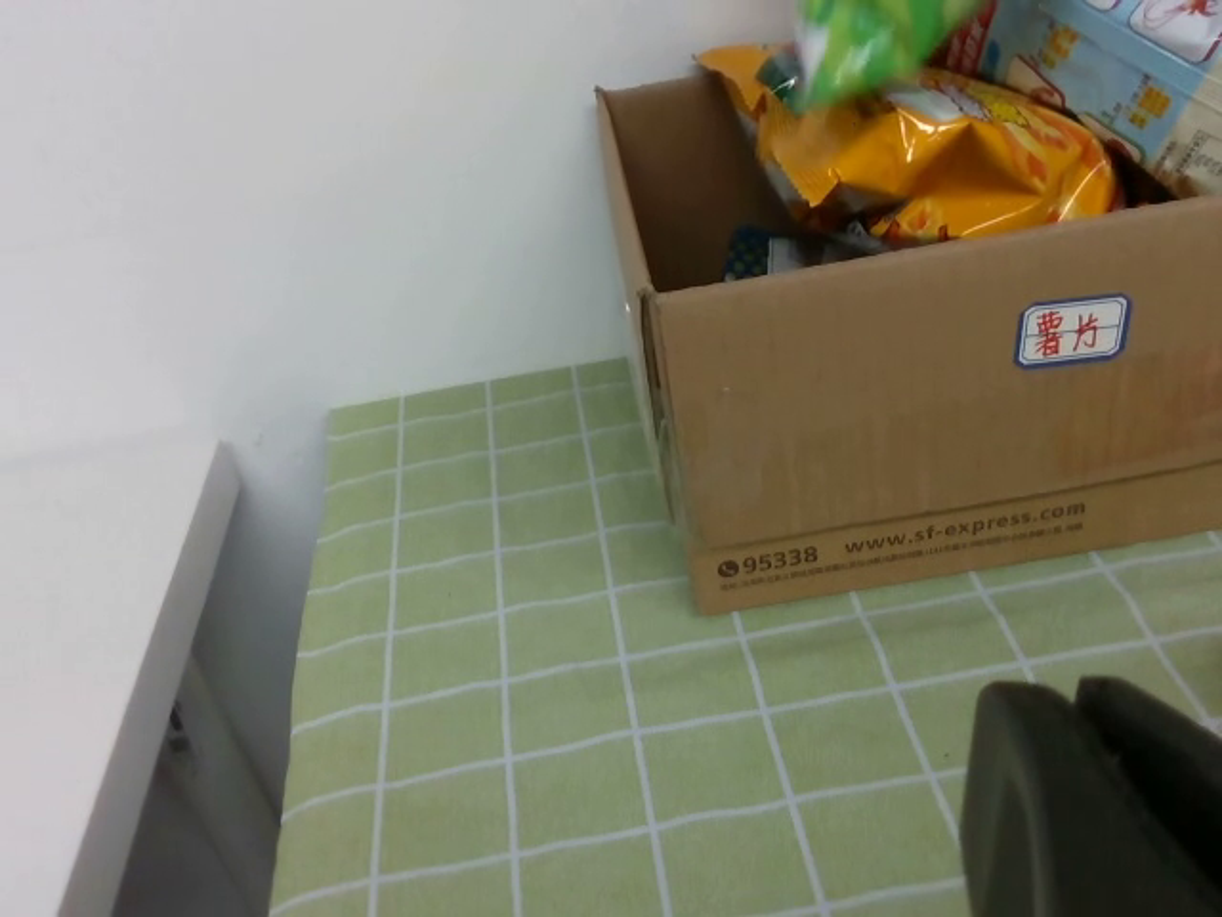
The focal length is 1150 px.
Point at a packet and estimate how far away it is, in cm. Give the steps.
Location: (940, 157)
Edges: (756, 135), (1115, 184)
Span in the image = √((1115 - 756)² + (184 - 135)²) = 362 px
Real span ≈ 14.7 cm
Depth = focal length · real span / span in the image = 1150 · 14.7 / 362 = 46.7 cm
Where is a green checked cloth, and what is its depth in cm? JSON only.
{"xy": [527, 736], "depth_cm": 45.5}
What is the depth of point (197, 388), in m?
0.664
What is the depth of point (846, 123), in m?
0.473
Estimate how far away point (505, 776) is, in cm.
44.1
